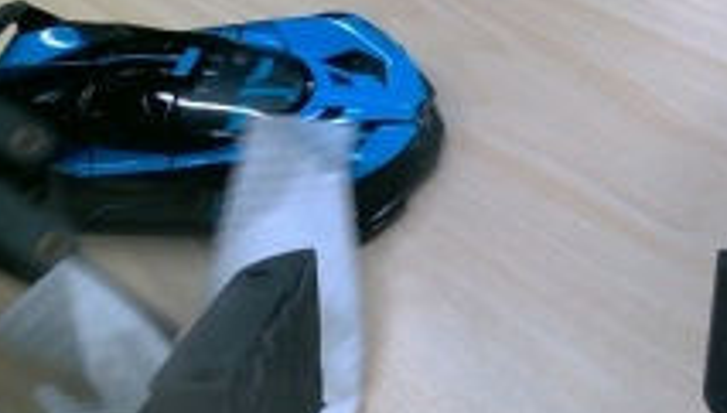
- Find which of the blue toy car near column 223, row 107 and point column 718, row 387 lies farther from the camera.
a. point column 718, row 387
b. the blue toy car near column 223, row 107
- b. the blue toy car near column 223, row 107
- Find which of point column 452, row 114 and point column 250, row 172 lies farther from the camera.
a. point column 250, row 172
b. point column 452, row 114
- b. point column 452, row 114
- Find which of point column 329, row 216 and point column 257, row 332 lies farther from the camera.
a. point column 329, row 216
b. point column 257, row 332
- a. point column 329, row 216
- Range to point column 394, row 274?
a. 0.317 meters
b. 0.110 meters
c. 0.186 meters
- c. 0.186 meters
- So how far away from us is point column 18, row 404 in this picture?
a. 0.116 meters
b. 0.189 meters
- b. 0.189 meters
- distance from the blue toy car near column 223, row 107 to point column 394, row 274?
a. 0.096 meters
b. 0.065 meters
- b. 0.065 meters
- I want to know how far point column 257, row 332 is from point column 718, row 387.
a. 0.062 meters
b. 0.106 meters
c. 0.036 meters
- a. 0.062 meters
- how far between point column 329, row 216 and point column 18, row 404
a. 0.090 meters
b. 0.045 meters
c. 0.023 meters
d. 0.011 meters
- a. 0.090 meters
